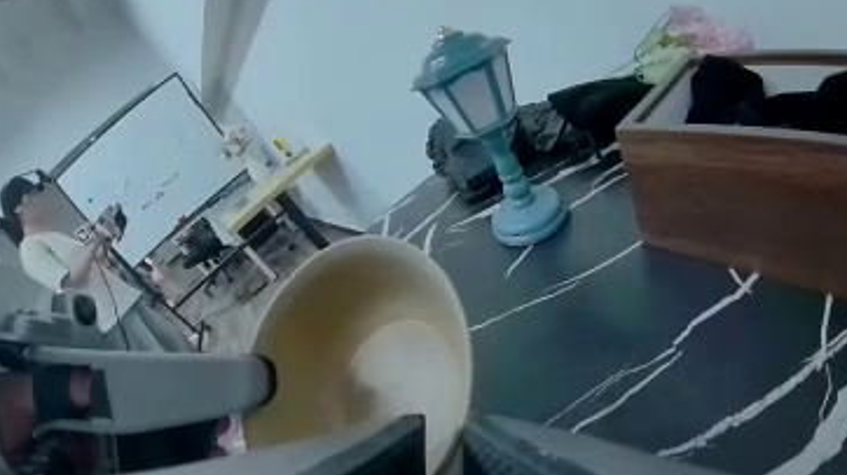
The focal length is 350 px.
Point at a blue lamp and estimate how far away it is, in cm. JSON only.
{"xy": [469, 73], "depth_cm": 23.2}
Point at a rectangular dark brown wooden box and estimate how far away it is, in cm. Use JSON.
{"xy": [721, 202], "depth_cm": 16.8}
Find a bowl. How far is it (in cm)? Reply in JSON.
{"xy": [363, 335], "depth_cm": 15.8}
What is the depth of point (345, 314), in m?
0.157
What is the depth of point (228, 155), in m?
1.704
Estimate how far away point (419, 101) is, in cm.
91.5
